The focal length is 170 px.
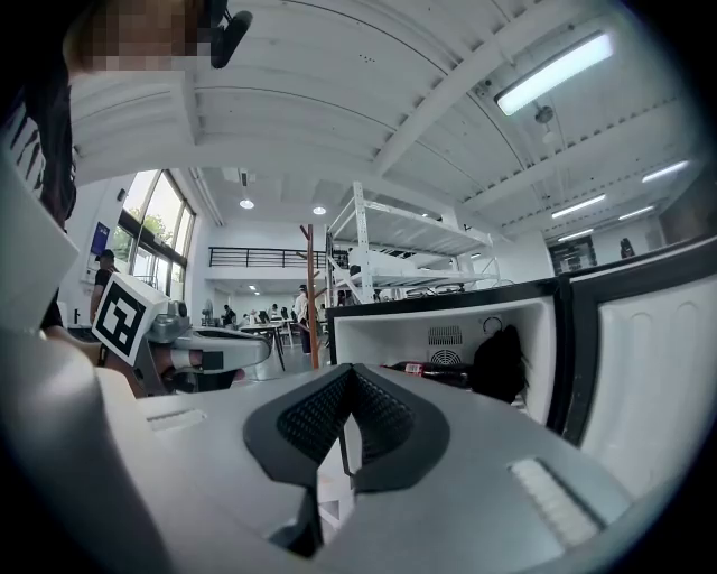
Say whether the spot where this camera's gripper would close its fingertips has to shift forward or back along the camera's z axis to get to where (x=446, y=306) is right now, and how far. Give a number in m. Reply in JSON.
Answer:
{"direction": "forward", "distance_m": 0.124}

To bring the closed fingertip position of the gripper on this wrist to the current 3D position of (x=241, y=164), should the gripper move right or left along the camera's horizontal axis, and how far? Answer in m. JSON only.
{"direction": "left", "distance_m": 1.089}

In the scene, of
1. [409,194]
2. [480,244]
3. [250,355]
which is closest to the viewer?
[250,355]

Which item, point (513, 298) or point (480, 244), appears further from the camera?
point (480, 244)

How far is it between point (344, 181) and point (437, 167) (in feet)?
4.12

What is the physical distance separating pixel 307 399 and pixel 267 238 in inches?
284.59

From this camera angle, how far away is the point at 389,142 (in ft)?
4.84

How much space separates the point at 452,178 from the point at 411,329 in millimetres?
2584

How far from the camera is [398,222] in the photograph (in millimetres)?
1215

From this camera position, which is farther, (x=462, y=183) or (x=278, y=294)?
(x=278, y=294)

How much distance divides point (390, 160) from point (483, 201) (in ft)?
6.73

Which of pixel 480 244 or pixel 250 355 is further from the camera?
pixel 480 244

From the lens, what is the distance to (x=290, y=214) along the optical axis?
579.2 centimetres

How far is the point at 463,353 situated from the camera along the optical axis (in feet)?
1.20

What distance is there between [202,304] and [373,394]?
7007 mm

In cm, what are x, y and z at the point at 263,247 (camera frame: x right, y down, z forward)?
(-362.5, -134.3, 607.2)

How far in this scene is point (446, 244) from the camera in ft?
5.87

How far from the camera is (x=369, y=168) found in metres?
1.76

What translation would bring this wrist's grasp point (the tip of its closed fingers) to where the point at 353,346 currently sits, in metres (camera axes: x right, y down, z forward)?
(0.000, 0.100, 0.275)

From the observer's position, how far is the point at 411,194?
6.800ft

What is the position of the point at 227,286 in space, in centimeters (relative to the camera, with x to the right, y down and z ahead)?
(-481.9, 18.5, 545.7)

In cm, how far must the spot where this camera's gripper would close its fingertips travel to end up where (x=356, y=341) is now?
30.1

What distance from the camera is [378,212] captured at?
1.04 meters

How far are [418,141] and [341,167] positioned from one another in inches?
35.35

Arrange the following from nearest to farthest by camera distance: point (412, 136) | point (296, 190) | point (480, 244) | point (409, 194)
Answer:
1. point (412, 136)
2. point (480, 244)
3. point (409, 194)
4. point (296, 190)

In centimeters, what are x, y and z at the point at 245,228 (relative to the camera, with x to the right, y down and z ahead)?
(-435.8, -210.4, 581.8)

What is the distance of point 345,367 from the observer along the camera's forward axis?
0.321 feet
